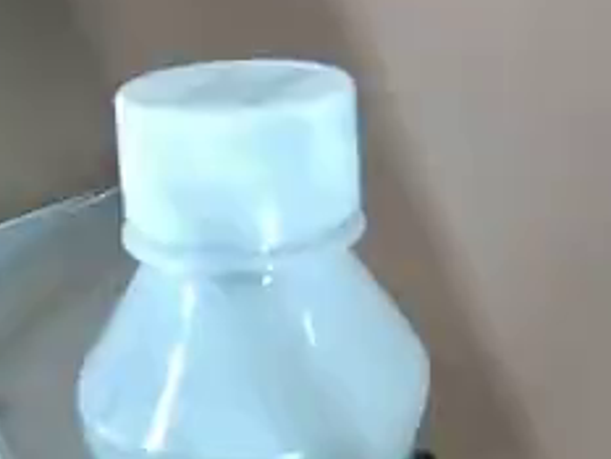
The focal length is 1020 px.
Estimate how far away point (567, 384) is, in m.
0.30
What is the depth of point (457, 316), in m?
0.31
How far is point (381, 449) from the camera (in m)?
0.12
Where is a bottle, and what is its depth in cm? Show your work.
Pixel: (258, 376)
Edges: (79, 411), (423, 411)
Span in pixels = 423 - 79 = 344 px
Real span ~ 4.2 cm
Distance from the camera = focal length * real span / span in pixels = 1020 * 4.2 / 344 = 12.5 cm
